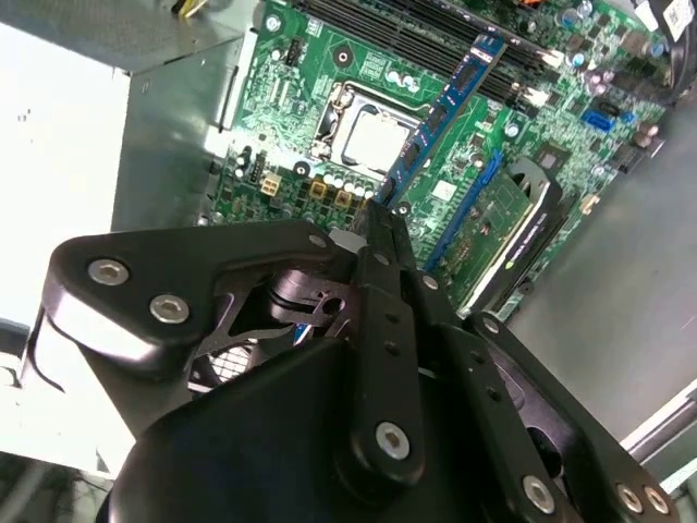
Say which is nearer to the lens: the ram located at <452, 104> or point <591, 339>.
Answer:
The ram located at <452, 104>, I think.
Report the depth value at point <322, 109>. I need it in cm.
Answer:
26.6cm from the camera.
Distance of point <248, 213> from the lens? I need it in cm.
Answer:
I'd say 30.5cm.
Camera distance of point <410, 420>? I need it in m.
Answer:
0.069m.
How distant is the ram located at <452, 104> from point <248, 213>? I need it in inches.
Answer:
approx 7.2in
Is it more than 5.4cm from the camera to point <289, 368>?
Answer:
Yes.
